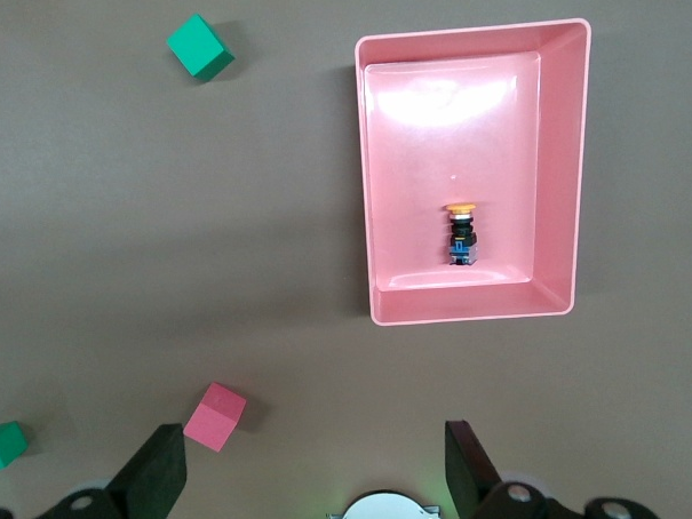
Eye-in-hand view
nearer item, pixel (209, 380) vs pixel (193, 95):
pixel (193, 95)
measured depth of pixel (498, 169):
585 mm
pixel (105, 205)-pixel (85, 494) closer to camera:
pixel (85, 494)
